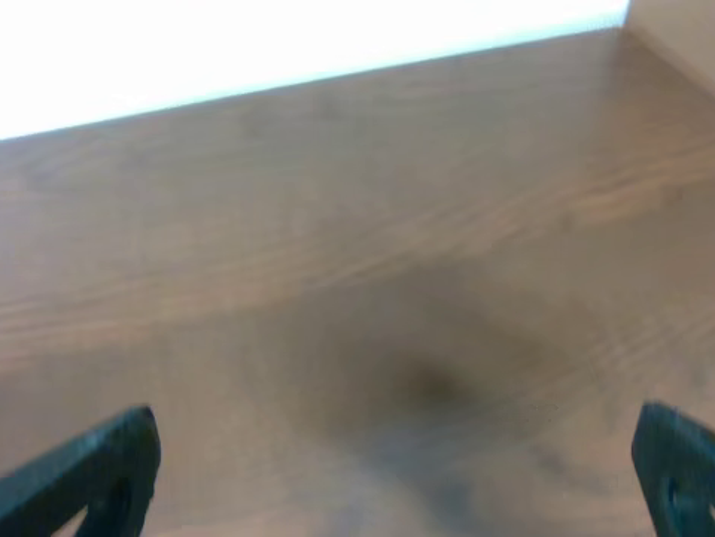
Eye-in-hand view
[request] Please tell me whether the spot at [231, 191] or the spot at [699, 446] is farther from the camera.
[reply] The more distant is the spot at [231, 191].
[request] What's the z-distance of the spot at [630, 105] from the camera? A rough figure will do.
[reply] About 0.55 m.
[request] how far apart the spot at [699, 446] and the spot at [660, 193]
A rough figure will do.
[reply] Somewhere around 0.47 m.
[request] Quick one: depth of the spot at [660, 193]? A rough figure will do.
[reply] The spot at [660, 193] sits about 0.45 m away.
